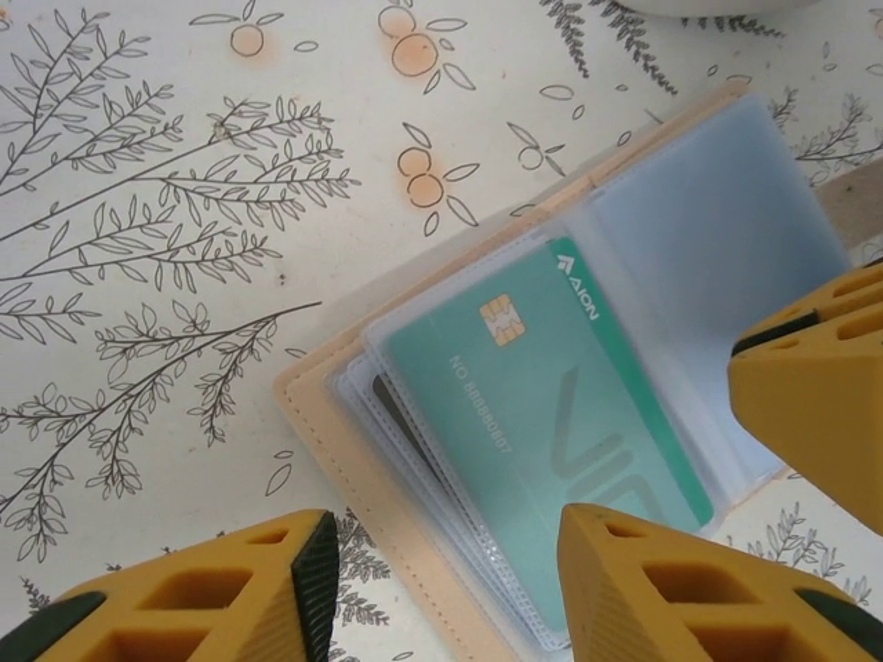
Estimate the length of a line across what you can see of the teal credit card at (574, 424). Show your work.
True size ~ 5.6 cm
Edge pixels: (463, 488), (649, 383)
Apparent size = sqrt((649 - 463)**2 + (488 - 383)**2) = 214 px
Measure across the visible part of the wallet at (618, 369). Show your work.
True size ~ 16.0 cm
Edge pixels: (376, 540), (829, 222)
Apparent size = sqrt((829 - 376)**2 + (540 - 222)**2) = 553 px
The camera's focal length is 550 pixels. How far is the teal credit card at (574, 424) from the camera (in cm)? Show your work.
Distance = focal length * true size / apparent size = 550 * 5.6 / 214 = 14.4 cm
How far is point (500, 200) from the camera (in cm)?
14.9
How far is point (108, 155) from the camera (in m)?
0.131
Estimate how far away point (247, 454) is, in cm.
13.5
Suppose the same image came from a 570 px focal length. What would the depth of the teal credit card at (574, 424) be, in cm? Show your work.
Distance = focal length * true size / apparent size = 570 * 5.6 / 214 = 14.9 cm
